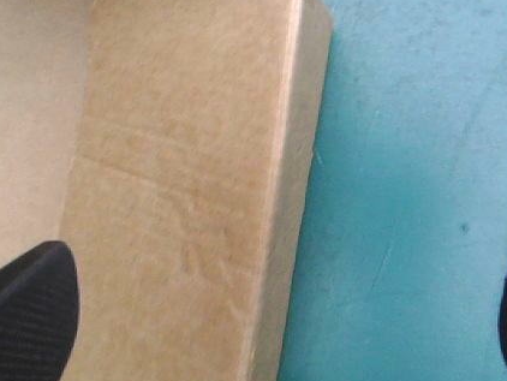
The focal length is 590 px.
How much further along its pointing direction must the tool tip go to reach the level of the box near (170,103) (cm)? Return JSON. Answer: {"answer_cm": 10.1}
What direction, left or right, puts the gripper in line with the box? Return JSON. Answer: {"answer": "left"}
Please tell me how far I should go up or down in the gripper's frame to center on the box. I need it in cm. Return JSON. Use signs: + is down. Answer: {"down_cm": -0.6}
